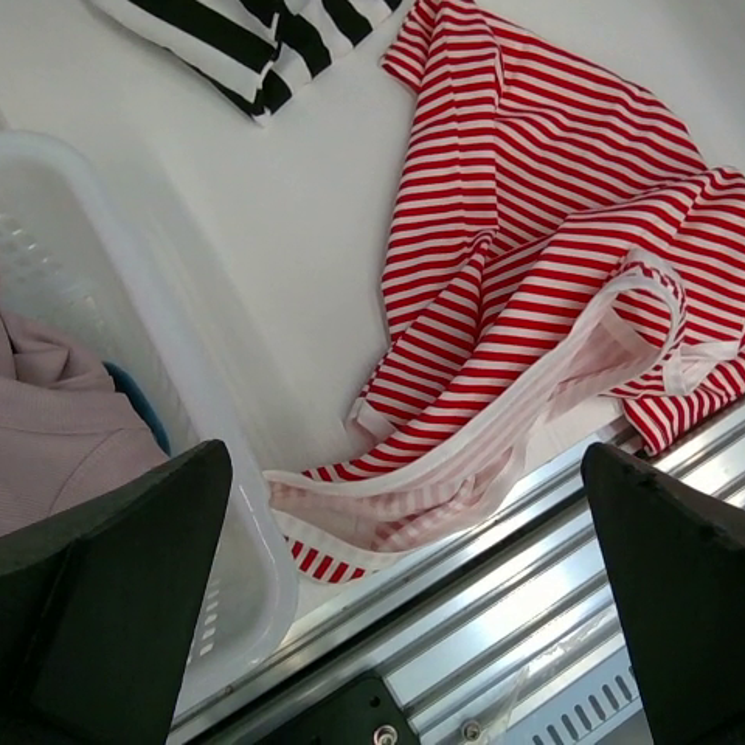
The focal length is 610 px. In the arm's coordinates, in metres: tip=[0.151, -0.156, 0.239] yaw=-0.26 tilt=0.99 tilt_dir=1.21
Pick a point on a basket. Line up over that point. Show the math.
Basket: at (19, 194)
Going straight down, the gripper lands at: (356, 453)
Gap right in the image ≈ -0.168 m
Gap up in the image ≈ 0.120 m
Image right, in the arm's axes = (cos(yaw), sin(yaw)) = (cos(-0.26), sin(-0.26)) = (0.966, -0.257)
Image up, in the arm's axes = (-sin(yaw), cos(yaw)) = (0.257, 0.966)
Move = gap right × image right + gap up × image up = -0.168 × (0.966, -0.257) + 0.120 × (0.257, 0.966) = (-0.131, 0.159) m
New position = tip + move = (0.151, -0.156) + (-0.131, 0.159) = (0.020, 0.003) m
Length of the move = √((-0.131)² + 0.159²) = 0.206 m
Already lined up (within 0.02 m)? 0.206 ≥ 0.02, so no
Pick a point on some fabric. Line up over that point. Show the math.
Fabric: at (259, 50)
Going straight down, the gripper lands at: (356, 453)
Gap right in the image ≈ -0.066 m
Gap up in the image ≈ 0.236 m
Image right, in the arm's axes = (cos(yaw), sin(yaw)) = (cos(-0.26), sin(-0.26)) = (0.966, -0.257)
Image up, in the arm's axes = (-sin(yaw), cos(yaw)) = (0.257, 0.966)
Move = gap right × image right + gap up × image up = -0.066 × (0.966, -0.257) + 0.236 × (0.257, 0.966) = (-0.003, 0.245) m
New position = tip + move = (0.151, -0.156) + (-0.003, 0.245) = (0.148, 0.089) m
Length of the move = √((-0.003)² + 0.245²) = 0.245 m
Already lined up (within 0.02 m)? 0.245 ≥ 0.02, so no
